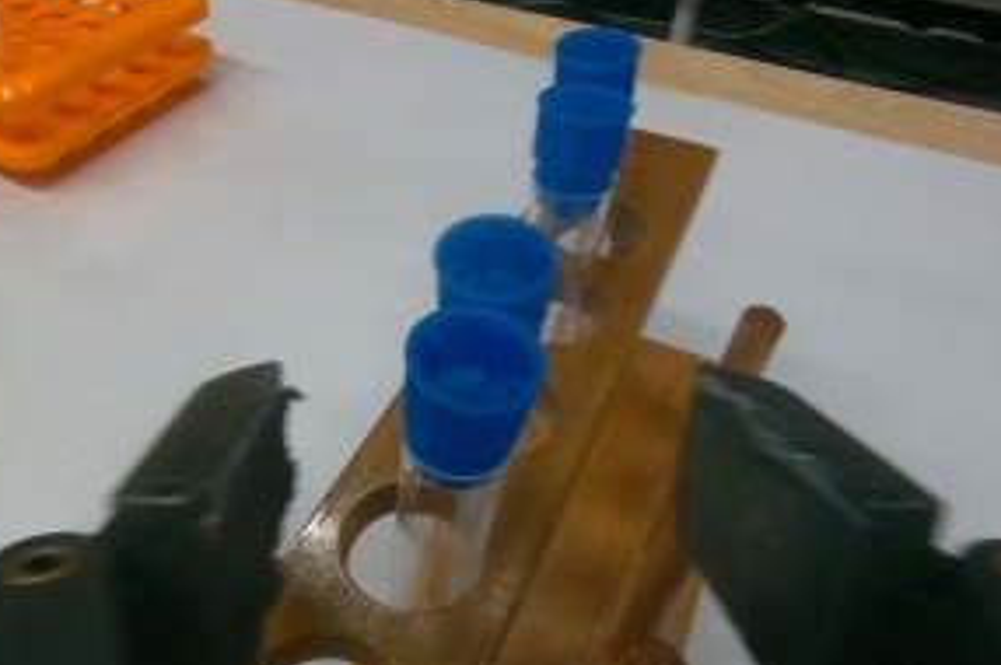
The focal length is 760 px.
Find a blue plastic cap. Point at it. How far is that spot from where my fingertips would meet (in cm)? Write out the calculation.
Where the fingertips would meet: pixel (468, 424), depth ≈ 11.2 cm
Blue plastic cap: pixel (596, 54), depth ≈ 14.4 cm
Forward = object depth - fingertip depth = 14.4 - 11.2 = 3.2 cm
Right of the fingertips ≈ 2.7 cm
Down from the fingertips ≈ -6.8 cm
Total distance = sqrt(forward^2 + right^2 + down^2) = sqrt(3.2^2 + 2.7^2 + (-6.8)^2) = 8.0 cm
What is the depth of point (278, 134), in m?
0.360
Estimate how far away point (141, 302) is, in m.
0.282
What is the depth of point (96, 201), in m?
0.325
